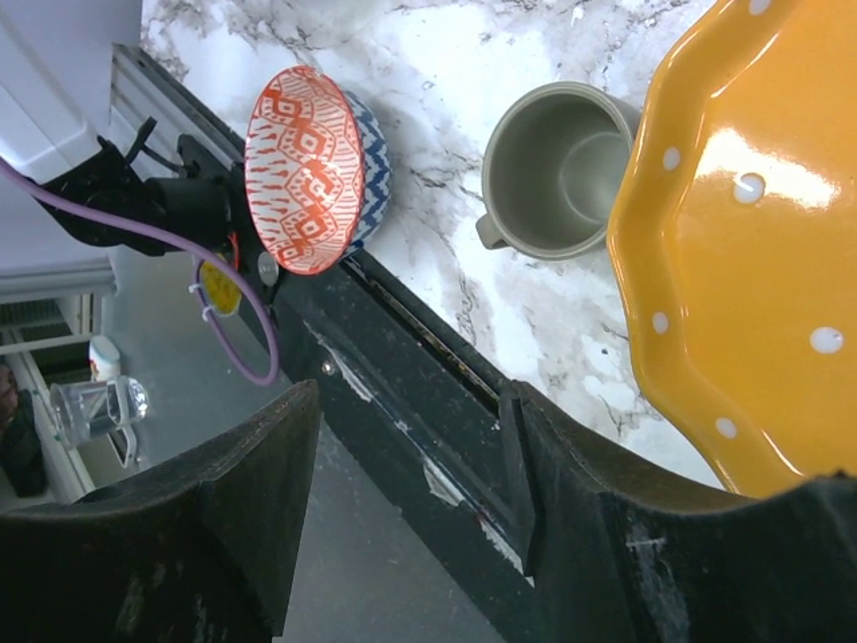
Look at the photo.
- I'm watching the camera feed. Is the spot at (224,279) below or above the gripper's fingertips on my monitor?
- In the photo, the spot at (224,279) is above the gripper's fingertips.
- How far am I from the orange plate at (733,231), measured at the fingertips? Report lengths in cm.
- Estimated at 11.3 centimetres.
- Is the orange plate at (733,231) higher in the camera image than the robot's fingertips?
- Yes.
